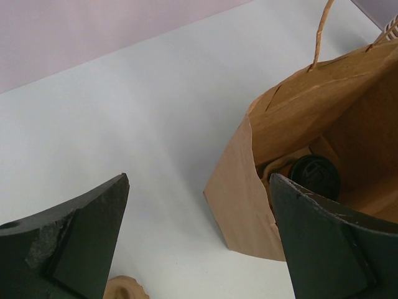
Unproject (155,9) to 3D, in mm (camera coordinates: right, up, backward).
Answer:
(-102, 316, -545)

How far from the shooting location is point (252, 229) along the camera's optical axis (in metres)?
0.249

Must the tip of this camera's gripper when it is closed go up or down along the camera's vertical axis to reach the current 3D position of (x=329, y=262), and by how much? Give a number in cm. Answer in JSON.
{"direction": "down", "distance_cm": 2.0}

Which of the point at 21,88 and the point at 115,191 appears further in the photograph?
the point at 21,88

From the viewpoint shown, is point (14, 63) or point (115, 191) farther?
point (14, 63)

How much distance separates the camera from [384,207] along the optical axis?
22.5cm

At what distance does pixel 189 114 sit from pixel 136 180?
183 millimetres

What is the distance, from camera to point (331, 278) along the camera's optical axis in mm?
81

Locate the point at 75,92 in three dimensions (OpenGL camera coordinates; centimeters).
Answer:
(-28.1, 12.9, -54.1)

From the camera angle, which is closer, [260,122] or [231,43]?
[260,122]

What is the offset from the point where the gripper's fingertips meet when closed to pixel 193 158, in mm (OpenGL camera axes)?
(-14, 1, -356)

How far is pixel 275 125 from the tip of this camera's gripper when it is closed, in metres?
0.211

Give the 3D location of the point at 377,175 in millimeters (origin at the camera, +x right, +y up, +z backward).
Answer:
(290, -41, -396)

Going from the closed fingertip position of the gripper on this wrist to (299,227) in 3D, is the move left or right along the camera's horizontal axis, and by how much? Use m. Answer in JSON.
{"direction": "right", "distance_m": 0.045}

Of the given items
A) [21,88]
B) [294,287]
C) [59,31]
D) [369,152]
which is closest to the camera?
[294,287]

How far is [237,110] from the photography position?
21.85 inches

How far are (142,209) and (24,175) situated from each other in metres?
0.240

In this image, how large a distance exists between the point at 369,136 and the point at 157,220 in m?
0.390

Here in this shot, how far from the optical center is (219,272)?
43.1cm

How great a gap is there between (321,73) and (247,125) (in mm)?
113

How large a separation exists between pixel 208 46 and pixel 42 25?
35.8cm

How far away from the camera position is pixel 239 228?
311 mm

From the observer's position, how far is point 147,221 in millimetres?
453

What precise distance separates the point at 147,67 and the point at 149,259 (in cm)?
42.1

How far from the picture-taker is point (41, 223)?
77mm

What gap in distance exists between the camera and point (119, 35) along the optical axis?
1.823 ft

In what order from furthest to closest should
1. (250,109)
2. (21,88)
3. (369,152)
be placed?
(21,88) > (369,152) > (250,109)
